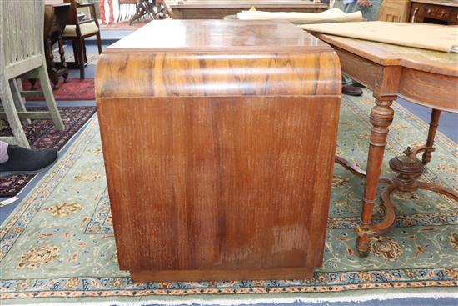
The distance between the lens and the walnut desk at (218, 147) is 186.9 cm.
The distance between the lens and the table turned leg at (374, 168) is 207.1 cm.
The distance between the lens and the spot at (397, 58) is 187.4 cm.
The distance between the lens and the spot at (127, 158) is 187.4 cm.
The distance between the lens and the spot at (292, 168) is 189.7 cm.
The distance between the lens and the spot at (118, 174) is 189.1 cm.
